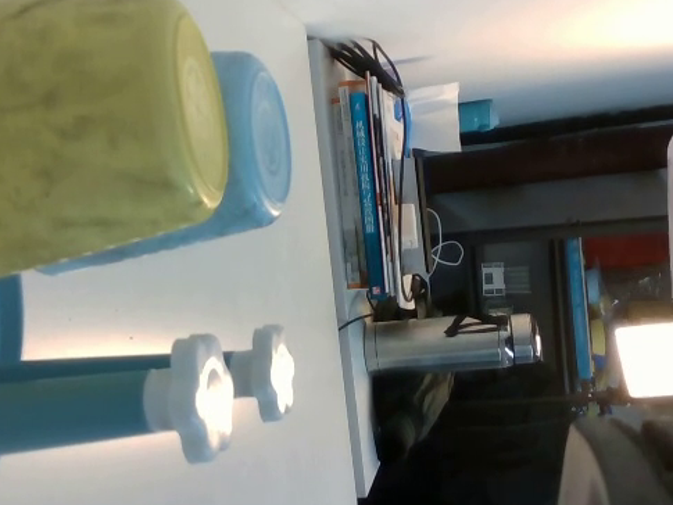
**What's the range from the camera to point <167, 149>?
A: 20 centimeters B: 34 centimeters**
A

**Estimate how far from the lens point <199, 246> is.
A: 60 centimeters B: 28 centimeters**
A

**Tell me how far into the scene point <183, 483> sits, measured from the camera.
A: 75 centimeters B: 53 centimeters C: 107 centimeters**
B

**How much depth separates point <482, 14> from point <461, 203>?
A: 55 centimeters B: 193 centimeters C: 103 centimeters D: 29 centimeters**
B

**Tell me the distance from the viewpoint to point <657, 249>.
A: 399 centimeters B: 273 centimeters**
B

